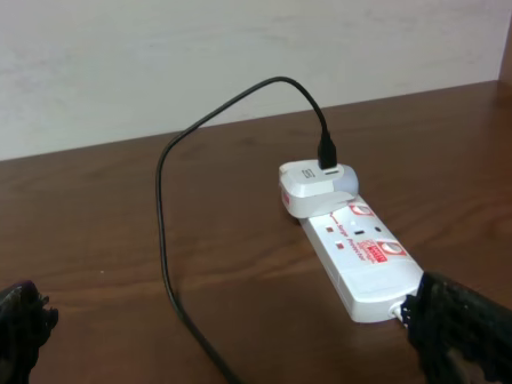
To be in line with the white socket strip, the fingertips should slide 11.6 cm right.
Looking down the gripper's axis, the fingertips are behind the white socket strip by 15.4 cm.
